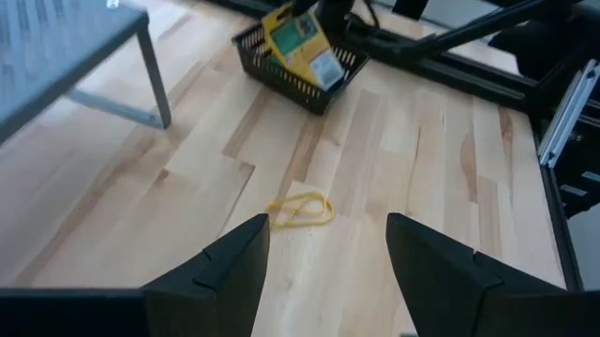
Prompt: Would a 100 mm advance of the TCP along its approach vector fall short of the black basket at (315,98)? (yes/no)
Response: Yes

